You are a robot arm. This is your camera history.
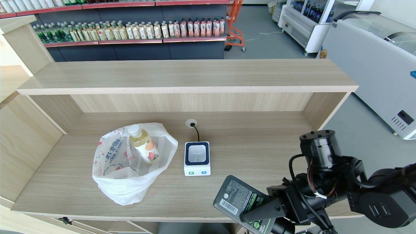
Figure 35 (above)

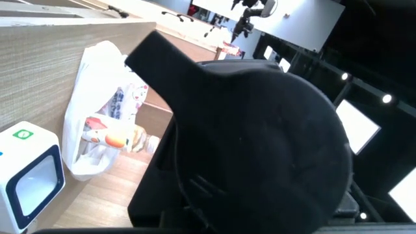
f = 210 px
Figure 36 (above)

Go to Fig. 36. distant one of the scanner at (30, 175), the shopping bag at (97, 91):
shopping bag
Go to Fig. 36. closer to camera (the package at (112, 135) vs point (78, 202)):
package at (112, 135)
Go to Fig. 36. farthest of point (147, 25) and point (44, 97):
point (147, 25)
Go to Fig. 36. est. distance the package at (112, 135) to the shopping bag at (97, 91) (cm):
10.3
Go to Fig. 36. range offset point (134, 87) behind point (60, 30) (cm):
26.1
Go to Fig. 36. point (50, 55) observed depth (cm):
31.6
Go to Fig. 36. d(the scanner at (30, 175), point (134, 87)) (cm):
34.6
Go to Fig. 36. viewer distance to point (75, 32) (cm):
35.5
